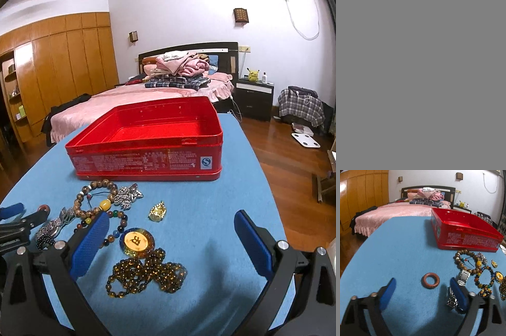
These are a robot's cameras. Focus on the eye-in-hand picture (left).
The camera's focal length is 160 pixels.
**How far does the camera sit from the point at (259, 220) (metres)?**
0.154 metres

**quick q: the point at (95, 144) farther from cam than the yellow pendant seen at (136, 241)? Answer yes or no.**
yes

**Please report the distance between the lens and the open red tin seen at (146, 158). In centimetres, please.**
21.0 centimetres

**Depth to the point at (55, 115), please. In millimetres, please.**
1344 millimetres

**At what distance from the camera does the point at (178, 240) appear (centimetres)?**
15.2 centimetres

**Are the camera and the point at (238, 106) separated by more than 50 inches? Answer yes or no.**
yes

